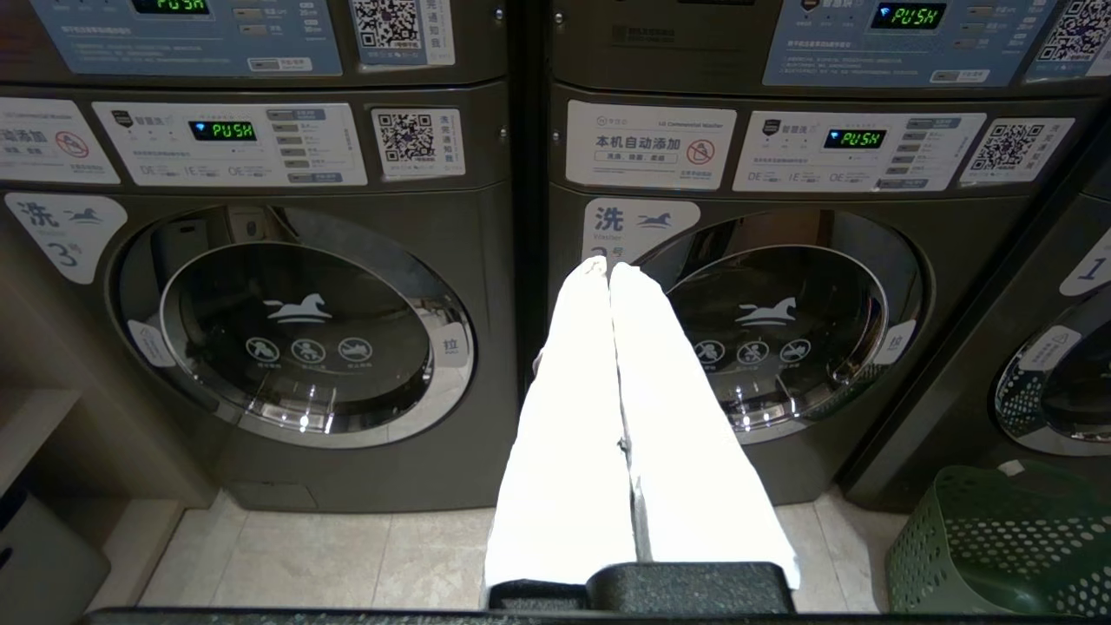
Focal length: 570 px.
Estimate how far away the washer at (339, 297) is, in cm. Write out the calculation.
Real size ≈ 64.0 cm
Edge pixels: (74, 301), (512, 296)
Size in the image = sqrt((512 - 74)^2 + (301 - 296)^2) = 438 px
Distance = focal length * real size / size in the image = 570 * 64.0 / 438 = 83.3 cm
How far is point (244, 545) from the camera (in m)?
1.26
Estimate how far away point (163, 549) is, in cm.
123.6
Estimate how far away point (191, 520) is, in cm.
129.6
